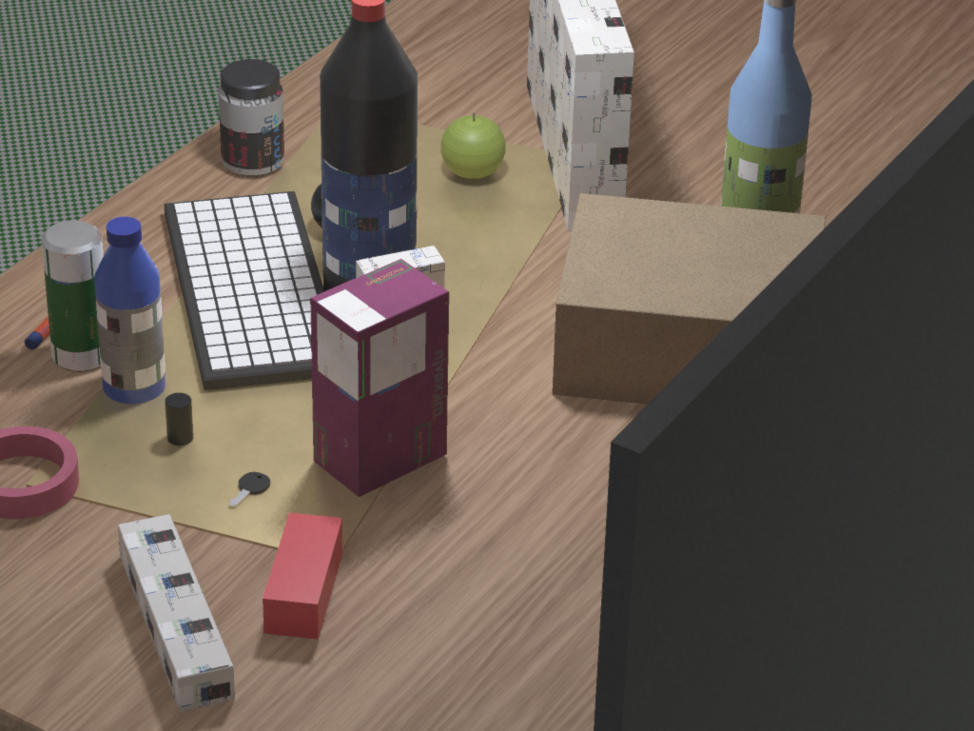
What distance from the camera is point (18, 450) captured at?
7.730ft

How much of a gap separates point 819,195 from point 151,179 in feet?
2.204

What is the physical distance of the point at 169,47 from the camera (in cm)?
472.9

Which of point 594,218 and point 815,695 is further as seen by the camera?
point 594,218

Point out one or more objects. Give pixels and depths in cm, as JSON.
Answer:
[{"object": "block", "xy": [302, 576], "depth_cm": 218.1}, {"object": "jar", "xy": [251, 118], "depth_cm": 269.8}]

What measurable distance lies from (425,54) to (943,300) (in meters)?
1.084

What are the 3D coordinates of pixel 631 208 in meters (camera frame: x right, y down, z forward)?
(0.134, -0.145, 2.524)

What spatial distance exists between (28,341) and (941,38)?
1113 millimetres

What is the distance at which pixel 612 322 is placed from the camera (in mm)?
2398

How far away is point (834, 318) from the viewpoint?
70.72 inches

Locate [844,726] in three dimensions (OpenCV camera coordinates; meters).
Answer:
(0.281, 0.284, 2.141)

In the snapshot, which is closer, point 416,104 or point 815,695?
point 815,695

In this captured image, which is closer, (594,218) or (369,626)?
(369,626)

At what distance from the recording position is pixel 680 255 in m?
2.461

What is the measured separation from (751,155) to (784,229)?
81 mm

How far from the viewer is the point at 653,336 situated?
240.0cm

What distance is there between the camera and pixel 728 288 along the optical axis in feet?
7.937

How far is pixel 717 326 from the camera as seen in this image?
2.385m
